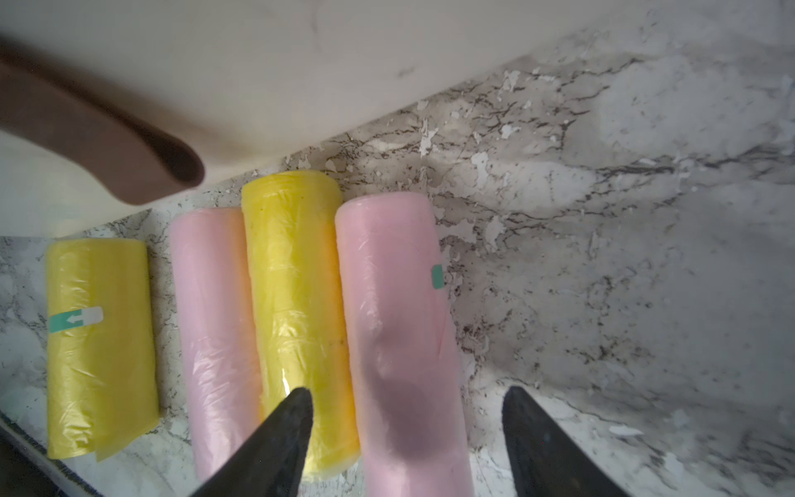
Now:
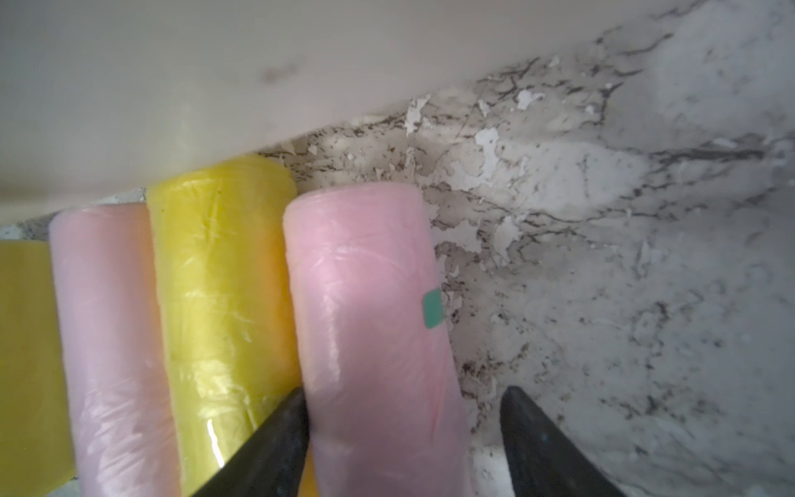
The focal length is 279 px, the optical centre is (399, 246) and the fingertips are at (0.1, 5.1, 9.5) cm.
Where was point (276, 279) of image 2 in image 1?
[327, 260]
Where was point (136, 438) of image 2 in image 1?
[233, 372]
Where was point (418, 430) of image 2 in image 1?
[427, 354]
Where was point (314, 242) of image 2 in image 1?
[356, 231]
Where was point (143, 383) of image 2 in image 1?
[238, 334]
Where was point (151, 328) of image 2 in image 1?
[243, 294]
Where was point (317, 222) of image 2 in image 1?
[359, 217]
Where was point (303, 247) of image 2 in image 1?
[349, 234]
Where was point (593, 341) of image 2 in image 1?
[559, 306]
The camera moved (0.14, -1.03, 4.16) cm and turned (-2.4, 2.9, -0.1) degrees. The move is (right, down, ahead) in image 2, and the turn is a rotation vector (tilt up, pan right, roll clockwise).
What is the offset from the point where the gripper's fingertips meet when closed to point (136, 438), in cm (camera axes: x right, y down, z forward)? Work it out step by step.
Same point in image 1: (233, 372)
Lens distortion: small
Corrected for the turn = (233, 372) rotated by (2.4, -2.9, 0.1) degrees = (216, 362)
Parallax in x = 216 - 136 = 80 px
Pixels from centre = 216 - 399 = -183 px
Depth = (focal length × move right - pixels from centre × move ahead) / parallax = (279 × 0.14 - (-183) × 4.16) / 80 = (39.06 - (-761.28)) / 80 = 800.34 / 80 = 10.0 cm
Right of the camera ≈ -9.5 cm
Down from the camera ≈ 6.4 cm
Offset = (right, down, depth) - fingertips = (-9.5, 6.4, 10.0) - (0.1, 5.1, 9.5) = (-9.6, 1.3, 0.5) cm
Would the fingertips close on that exact spot? no
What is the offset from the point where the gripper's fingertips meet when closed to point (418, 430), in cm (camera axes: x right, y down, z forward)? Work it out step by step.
Same point in image 1: (427, 354)
Lens distortion: small
Corrected for the turn = (427, 354) rotated by (2.4, -2.9, 0.1) degrees = (412, 340)
Parallax in y = 340 - 430 = -90 px
Pixels from centre = 340 - 246 = 94 px
Depth = (focal length × move down - pixels from centre × move ahead) / parallax = (279 × (-1.03) - 94 × 4.16) / (-90) = (-287.37 - 391.04) / (-90) = -678.41 / (-90) = 7.5 cm
Right of the camera ≈ 0.5 cm
Down from the camera ≈ 4.6 cm
Offset = (right, down, depth) - fingertips = (0.5, 4.6, 7.5) - (0.1, 5.1, 9.5) = (0.4, -0.5, -2.0) cm
Would the fingertips close on that exact spot? maybe
